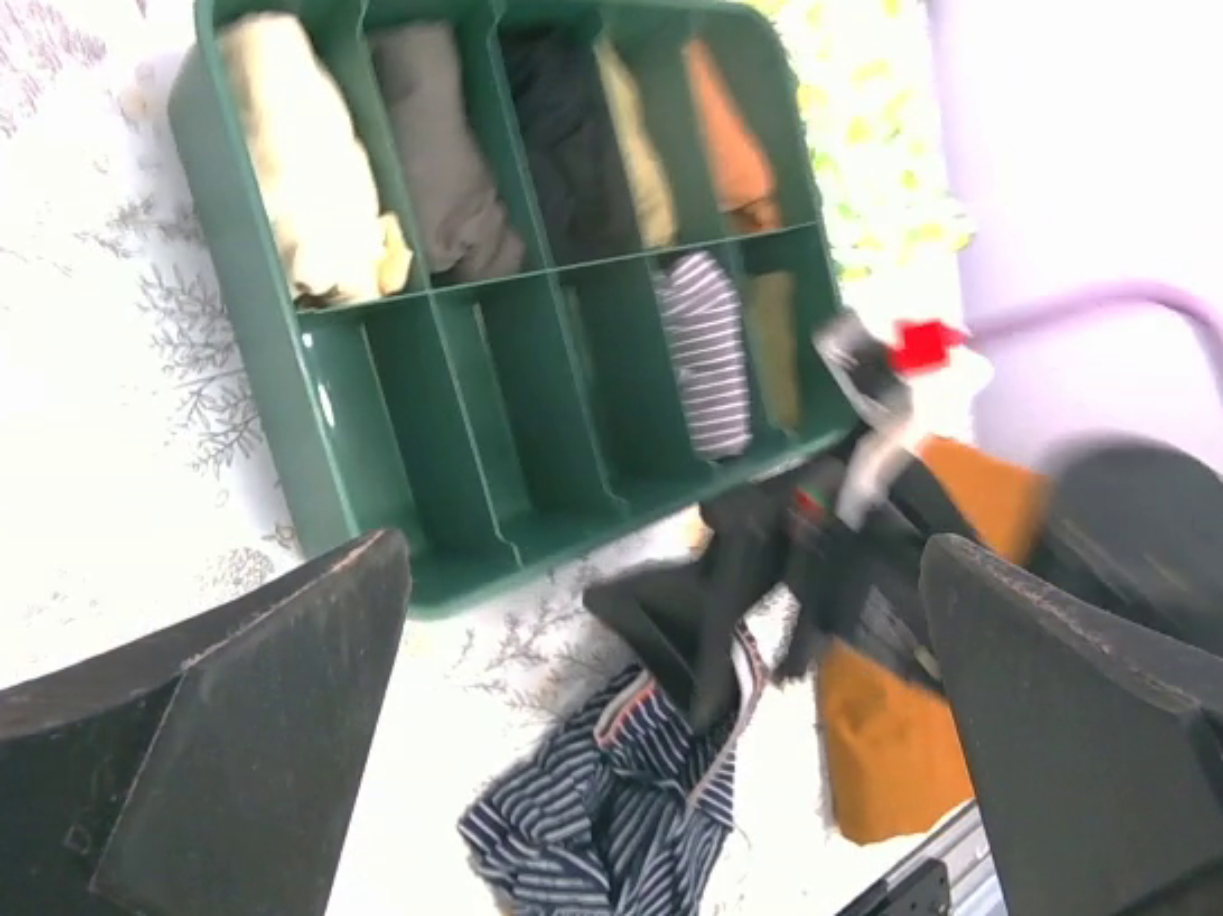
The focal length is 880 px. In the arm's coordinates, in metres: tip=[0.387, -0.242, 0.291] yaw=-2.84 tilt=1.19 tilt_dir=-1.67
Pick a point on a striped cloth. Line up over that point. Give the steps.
Striped cloth: pixel (596, 840)
Where the gripper would land: (192, 563)
Offset right in the image: about 0.184 m
Offset up in the image: about -0.134 m
Image right, in the arm's axes = (cos(yaw), sin(yaw)) = (cos(-2.84), sin(-2.84)) = (-0.955, -0.297)
Image up, in the arm's axes = (-sin(yaw), cos(yaw)) = (0.297, -0.955)
Move = offset right * image right + offset up * image up = 0.184 * (-0.955, -0.297) + (-0.134) * (0.297, -0.955) = (-0.216, 0.073) m
Target = tip + move = (0.387, -0.242) + (-0.216, 0.073) = (0.171, -0.169) m
Distance to move = sqrt((-0.216)^2 + 0.073^2) = 0.228 m
Lined up to begin with (within 0.02 m)? 0.228 >= 0.02, so no
